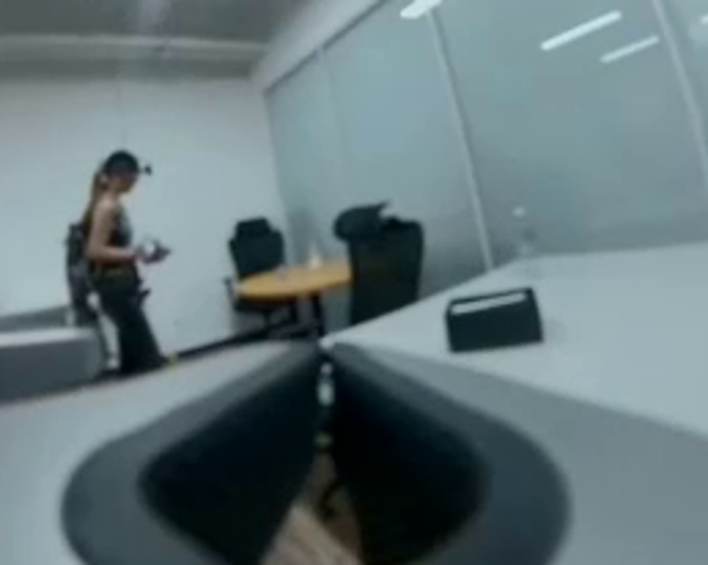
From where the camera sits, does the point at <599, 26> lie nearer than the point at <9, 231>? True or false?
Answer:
true
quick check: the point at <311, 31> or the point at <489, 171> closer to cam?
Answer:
the point at <489, 171>
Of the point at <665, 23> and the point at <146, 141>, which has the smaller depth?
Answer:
the point at <665, 23>
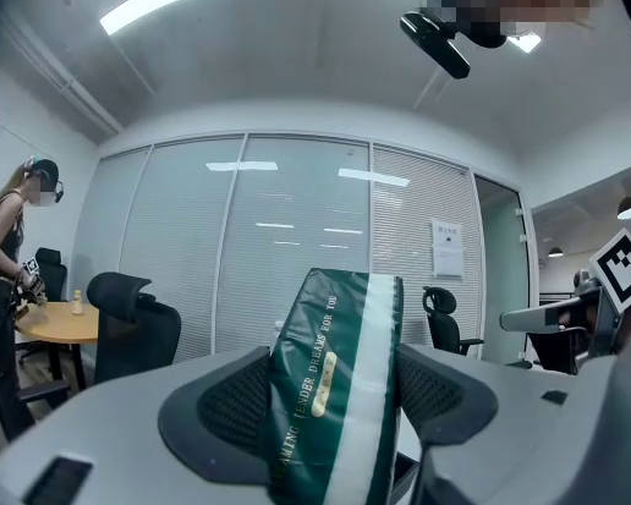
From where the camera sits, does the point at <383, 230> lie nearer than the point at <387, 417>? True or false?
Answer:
false
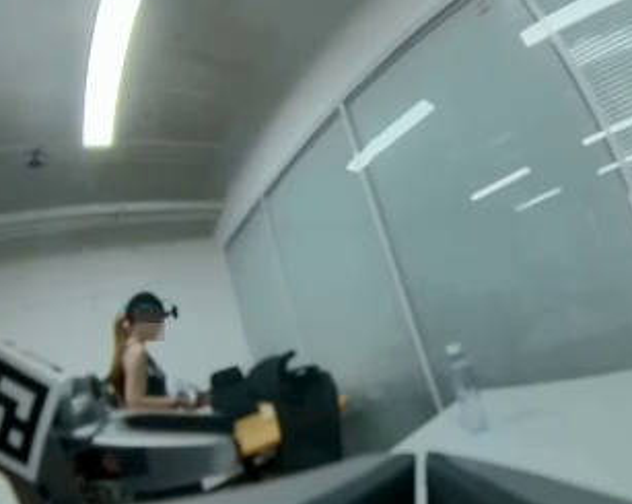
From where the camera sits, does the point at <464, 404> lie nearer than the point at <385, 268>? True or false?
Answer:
true
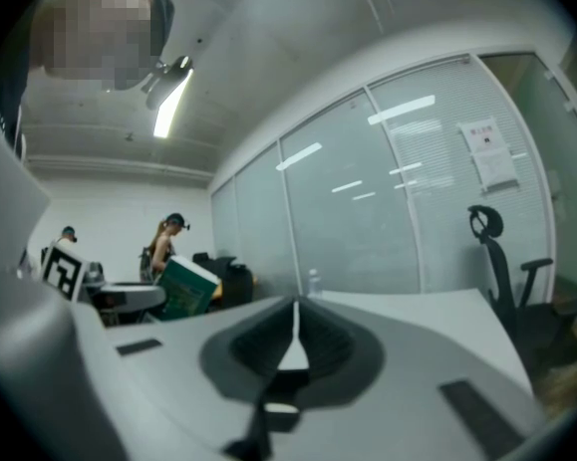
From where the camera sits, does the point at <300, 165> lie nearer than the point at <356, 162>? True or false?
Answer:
false
